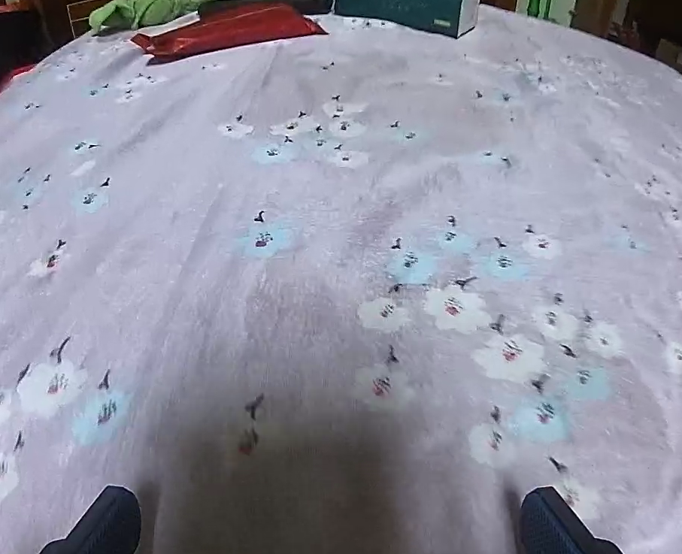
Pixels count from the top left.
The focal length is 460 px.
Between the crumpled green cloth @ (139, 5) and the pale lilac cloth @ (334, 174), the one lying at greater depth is the crumpled green cloth.
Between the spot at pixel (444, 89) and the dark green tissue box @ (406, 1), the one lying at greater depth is the dark green tissue box @ (406, 1).
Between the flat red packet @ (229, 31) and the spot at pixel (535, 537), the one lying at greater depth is the flat red packet @ (229, 31).
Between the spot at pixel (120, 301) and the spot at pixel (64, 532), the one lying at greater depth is the spot at pixel (120, 301).
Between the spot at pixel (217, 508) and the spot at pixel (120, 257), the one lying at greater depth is the spot at pixel (120, 257).
